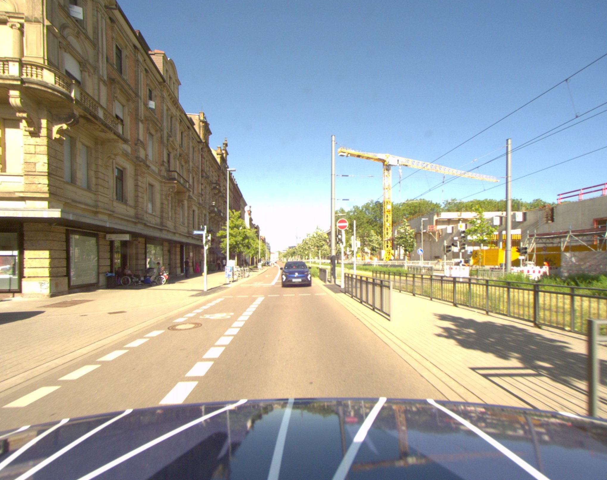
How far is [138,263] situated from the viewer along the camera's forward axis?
17.9m

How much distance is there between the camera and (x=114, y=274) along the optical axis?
622 inches

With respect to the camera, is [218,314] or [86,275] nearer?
[218,314]

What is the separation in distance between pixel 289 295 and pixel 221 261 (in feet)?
91.5

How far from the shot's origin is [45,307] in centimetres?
945

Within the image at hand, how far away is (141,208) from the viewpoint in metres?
18.7

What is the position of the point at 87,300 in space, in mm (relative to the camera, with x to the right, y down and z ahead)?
(-9258, 2574, 10952)

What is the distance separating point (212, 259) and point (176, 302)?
97.1ft

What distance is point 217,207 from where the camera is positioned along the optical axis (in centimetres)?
3924

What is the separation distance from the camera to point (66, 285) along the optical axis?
1146 centimetres

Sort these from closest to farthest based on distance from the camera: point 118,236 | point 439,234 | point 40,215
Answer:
point 40,215 < point 118,236 < point 439,234

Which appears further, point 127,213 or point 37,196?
point 127,213

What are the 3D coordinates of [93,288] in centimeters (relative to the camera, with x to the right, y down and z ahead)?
(-1102, 252, 1348)

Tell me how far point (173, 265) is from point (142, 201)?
25.9ft

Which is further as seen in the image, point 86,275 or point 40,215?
point 86,275

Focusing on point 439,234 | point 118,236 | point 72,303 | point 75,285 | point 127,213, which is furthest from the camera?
point 439,234

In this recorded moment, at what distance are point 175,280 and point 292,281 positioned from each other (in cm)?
1138

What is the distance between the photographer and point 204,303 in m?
11.0

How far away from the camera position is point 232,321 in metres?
7.36

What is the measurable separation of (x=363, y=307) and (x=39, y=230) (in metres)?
13.2

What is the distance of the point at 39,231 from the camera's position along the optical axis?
10.6m

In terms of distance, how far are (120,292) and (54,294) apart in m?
2.85

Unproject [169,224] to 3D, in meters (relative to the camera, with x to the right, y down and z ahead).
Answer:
(-12.12, -1.37, 24.05)
